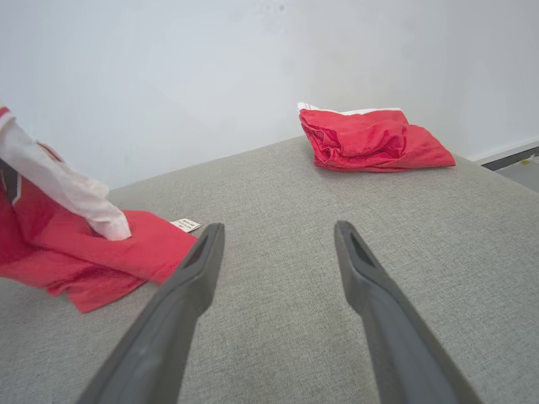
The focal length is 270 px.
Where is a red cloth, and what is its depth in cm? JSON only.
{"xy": [362, 142], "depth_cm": 30.5}
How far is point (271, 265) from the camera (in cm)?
22.6
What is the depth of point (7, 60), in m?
0.445
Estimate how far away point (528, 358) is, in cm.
14.7
